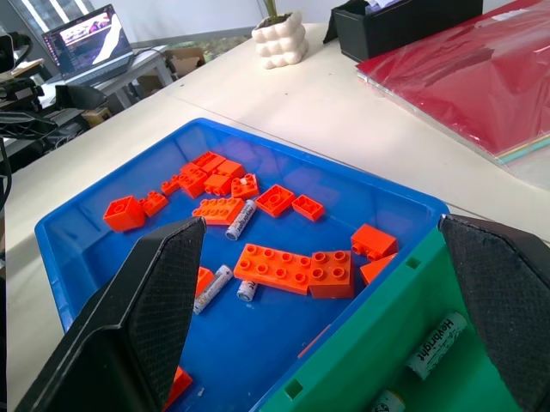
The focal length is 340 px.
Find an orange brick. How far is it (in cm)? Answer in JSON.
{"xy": [266, 266], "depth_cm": 26.8}
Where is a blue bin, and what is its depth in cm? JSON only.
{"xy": [235, 338], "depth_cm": 25.3}
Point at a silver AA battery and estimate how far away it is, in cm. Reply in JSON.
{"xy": [241, 221], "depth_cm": 33.6}
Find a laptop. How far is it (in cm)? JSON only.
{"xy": [96, 30], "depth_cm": 135.6}
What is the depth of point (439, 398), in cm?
17.9
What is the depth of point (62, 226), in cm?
38.0
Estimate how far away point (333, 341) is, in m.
0.155
